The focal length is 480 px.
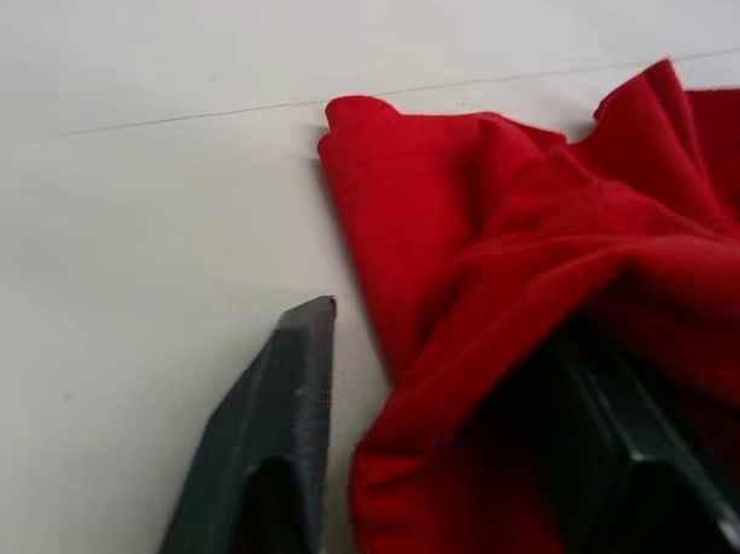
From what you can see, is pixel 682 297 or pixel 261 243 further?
pixel 261 243

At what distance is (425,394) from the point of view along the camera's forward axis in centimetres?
6.7

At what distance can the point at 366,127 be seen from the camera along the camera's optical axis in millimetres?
120

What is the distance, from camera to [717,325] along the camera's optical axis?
63mm

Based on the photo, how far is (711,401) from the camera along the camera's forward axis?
0.064m

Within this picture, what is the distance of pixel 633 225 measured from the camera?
0.081m

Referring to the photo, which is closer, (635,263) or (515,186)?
(635,263)

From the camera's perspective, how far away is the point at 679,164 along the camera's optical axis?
4.63 inches

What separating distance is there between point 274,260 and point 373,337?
0.113 feet

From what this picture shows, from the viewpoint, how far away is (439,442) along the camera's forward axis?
70mm

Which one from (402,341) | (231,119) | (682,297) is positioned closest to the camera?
(682,297)

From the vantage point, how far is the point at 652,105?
0.410 feet

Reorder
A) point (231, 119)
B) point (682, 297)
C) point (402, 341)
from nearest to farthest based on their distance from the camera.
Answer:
point (682, 297)
point (402, 341)
point (231, 119)

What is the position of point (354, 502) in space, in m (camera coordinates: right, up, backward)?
(-0.002, -0.034, -0.071)

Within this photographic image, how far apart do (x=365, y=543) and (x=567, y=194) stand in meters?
0.081

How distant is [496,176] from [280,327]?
7.0cm

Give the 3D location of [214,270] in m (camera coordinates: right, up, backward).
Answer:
(-0.035, 0.001, -0.107)

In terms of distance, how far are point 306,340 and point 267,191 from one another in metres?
0.067

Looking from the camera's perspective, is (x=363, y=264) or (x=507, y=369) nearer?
(x=507, y=369)

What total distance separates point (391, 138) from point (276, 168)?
3.3cm

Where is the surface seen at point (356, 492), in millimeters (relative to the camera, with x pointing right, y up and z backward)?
(-2, -32, -71)

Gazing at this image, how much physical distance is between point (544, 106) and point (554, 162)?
82 mm

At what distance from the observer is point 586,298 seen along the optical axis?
0.063 m
